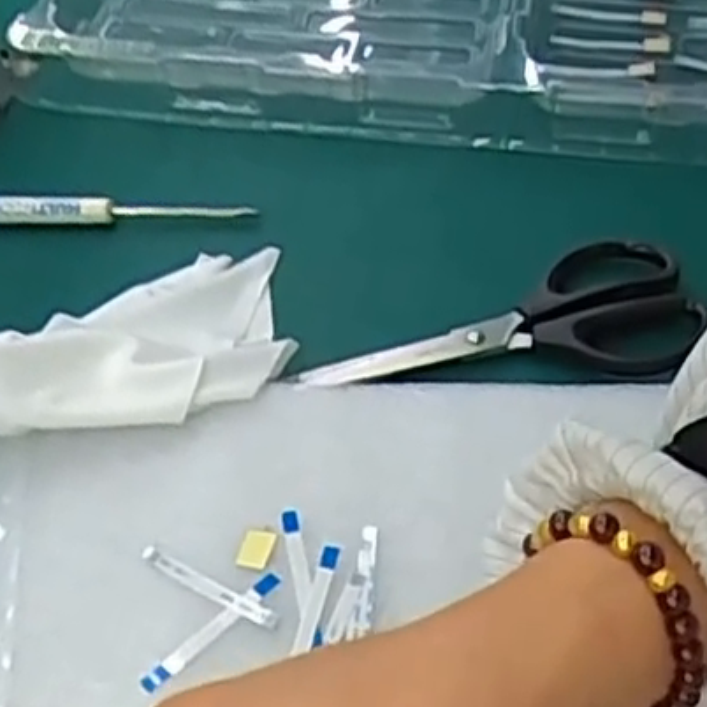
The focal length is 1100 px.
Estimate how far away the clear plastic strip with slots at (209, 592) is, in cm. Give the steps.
Edge pixels: (142, 558), (276, 619)
True span: about 4.6 cm
Span in pixels = sqrt((276 - 142)^2 + (619 - 558)^2) = 147 px
Distance from the camera = focal length * true span / span in pixels = 1100 * 4.6 / 147 = 34.4 cm
